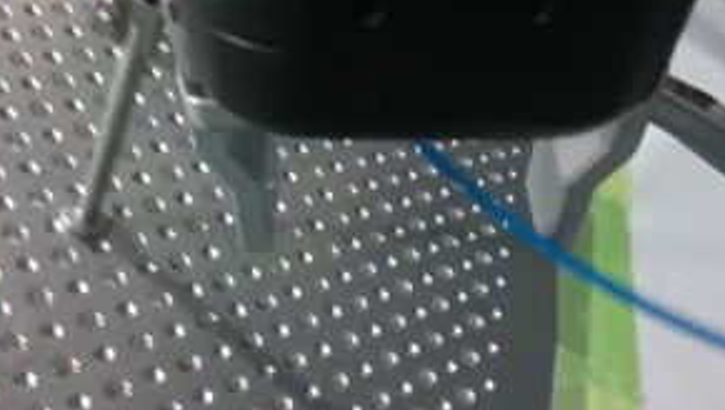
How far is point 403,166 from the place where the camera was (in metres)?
0.406

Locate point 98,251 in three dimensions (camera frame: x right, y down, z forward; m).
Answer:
(-0.107, 0.019, 0.306)

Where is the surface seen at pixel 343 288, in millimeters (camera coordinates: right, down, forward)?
(-9, 38, 346)

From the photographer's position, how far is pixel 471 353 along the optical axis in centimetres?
35.7

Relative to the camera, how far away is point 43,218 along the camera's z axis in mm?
301

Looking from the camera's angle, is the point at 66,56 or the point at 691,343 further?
the point at 691,343

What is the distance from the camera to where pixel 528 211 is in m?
0.431

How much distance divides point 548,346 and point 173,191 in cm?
19.8

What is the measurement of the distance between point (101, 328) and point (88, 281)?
20 mm

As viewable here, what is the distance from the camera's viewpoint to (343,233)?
0.363m

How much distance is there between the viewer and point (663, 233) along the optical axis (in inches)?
18.65

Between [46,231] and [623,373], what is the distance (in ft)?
0.931

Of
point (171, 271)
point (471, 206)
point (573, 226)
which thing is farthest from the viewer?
point (471, 206)

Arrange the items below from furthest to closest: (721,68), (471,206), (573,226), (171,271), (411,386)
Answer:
1. (721,68)
2. (471,206)
3. (411,386)
4. (171,271)
5. (573,226)

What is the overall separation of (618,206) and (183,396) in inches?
11.69

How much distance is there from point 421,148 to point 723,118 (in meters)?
0.310

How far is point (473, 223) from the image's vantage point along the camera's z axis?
40.6 centimetres

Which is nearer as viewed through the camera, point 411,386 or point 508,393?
point 411,386

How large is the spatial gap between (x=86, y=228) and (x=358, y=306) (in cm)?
12.3

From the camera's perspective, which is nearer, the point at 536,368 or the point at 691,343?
the point at 536,368

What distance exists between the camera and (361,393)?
1.051 feet

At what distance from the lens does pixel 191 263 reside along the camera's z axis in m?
0.318

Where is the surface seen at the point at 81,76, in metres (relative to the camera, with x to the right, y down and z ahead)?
(-0.129, -0.059, 0.346)
